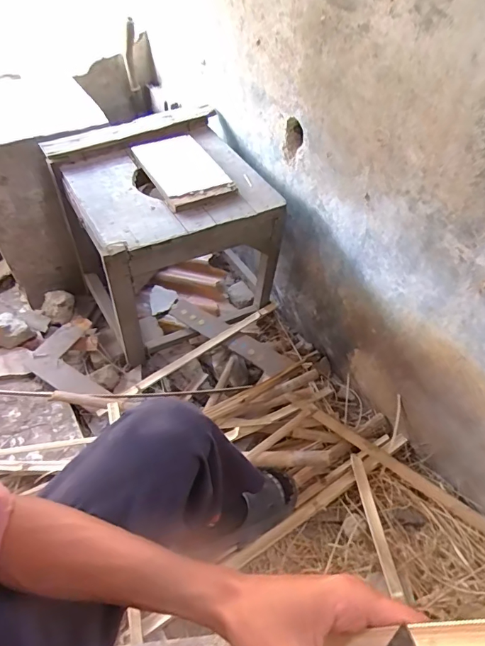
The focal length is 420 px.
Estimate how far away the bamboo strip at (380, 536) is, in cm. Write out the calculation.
Endpoints: (352, 453), (398, 599)
Physical size ≈ 32.7 cm
Size in pixels = √((398 - 352)² + (599 - 453)²) = 153 px
Depth = focal length · physical size / size in pixels = 420 · 32.7 / 153 = 89.8 cm
